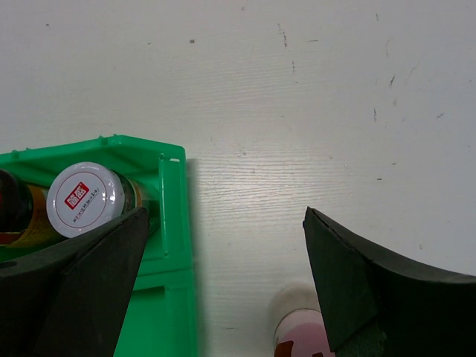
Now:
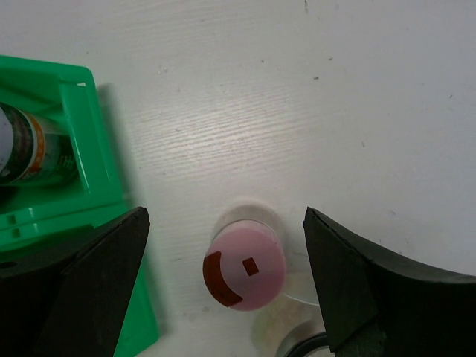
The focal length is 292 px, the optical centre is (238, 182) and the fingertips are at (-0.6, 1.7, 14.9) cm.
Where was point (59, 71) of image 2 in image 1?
[163, 149]
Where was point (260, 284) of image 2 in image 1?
out of view
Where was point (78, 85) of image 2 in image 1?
[174, 161]
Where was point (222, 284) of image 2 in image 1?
out of view
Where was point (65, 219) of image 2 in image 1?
[145, 279]
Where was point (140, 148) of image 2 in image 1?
[212, 218]
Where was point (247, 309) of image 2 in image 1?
out of view
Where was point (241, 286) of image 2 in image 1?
out of view
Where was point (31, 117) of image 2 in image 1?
[136, 187]
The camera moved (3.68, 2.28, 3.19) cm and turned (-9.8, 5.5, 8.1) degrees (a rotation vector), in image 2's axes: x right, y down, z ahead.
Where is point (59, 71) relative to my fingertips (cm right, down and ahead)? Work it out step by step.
In image 1: (163, 149)
Lens distortion: small
Corrected for the turn = (163, 149) rotated by (9.8, -5.5, -8.1) degrees = (121, 109)
Parallax in x = 121 - 59 = 62 px
Pixels from centre = 121 - 238 = -117 px
Depth = (focal length × move right - pixels from centre × move ahead) / parallax = (292 × 3.68 - (-117) × 3.19) / 62 = (1074.56 - (-373.23)) / 62 = 1447.79 / 62 = 23.4 cm
Right of the camera ≈ -14.5 cm
Down from the camera ≈ -9.1 cm
From the fingertips = (right, down, depth) - fingertips = (-14.5, -9.1, 23.4) - (-0.6, 1.7, 14.9) = (-13.9, -10.8, 8.5) cm
Would closing now pinch that exact spot? no
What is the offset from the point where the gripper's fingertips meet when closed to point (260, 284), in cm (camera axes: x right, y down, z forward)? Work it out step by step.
In image 1: out of view, so can't triangulate
Depth ≈ 16.1 cm
Right of the camera = (x - centre x) × depth / focal length = (260 - 238) × 16.1 / 292 = 1.2 cm
Down from the camera = (y - centre y) × depth / focal length = (284 - 182) × 16.1 / 292 = 5.6 cm
From the fingertips = (right, down, depth) - fingertips = (1.2, 5.6, 16.1) - (-0.6, 1.7, 14.9) = (1.8, 3.9, 1.2) cm
Would closing now pinch that exact spot? no
